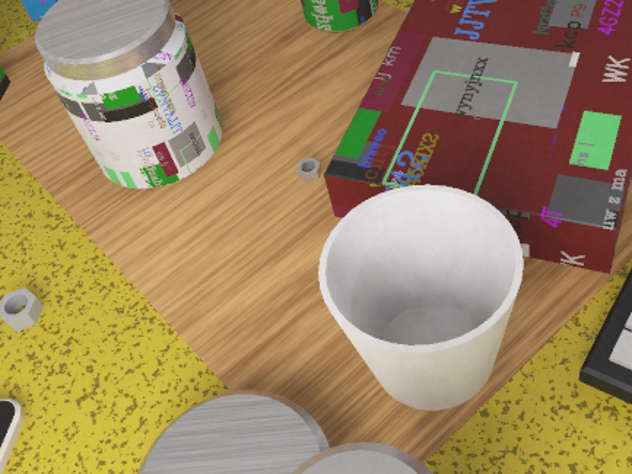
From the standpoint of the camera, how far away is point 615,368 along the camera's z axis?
0.348 metres

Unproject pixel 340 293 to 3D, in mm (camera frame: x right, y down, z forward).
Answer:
(11, 25, 347)

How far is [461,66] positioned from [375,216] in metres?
0.143

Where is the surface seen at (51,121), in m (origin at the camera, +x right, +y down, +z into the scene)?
(-0.179, -0.078, 0.548)

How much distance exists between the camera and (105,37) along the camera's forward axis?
0.420 meters

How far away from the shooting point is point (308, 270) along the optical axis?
16.95 inches

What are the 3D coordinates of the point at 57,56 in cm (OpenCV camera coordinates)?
(-13.3, -9.4, 41.7)

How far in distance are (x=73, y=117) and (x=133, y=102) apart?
0.145 ft

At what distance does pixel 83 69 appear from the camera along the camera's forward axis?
41.5 cm

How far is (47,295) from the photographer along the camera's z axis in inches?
17.96

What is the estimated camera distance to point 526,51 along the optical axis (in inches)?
17.71

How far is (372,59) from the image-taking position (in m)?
0.527

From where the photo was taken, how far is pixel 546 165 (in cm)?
39.6

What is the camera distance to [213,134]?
487 millimetres
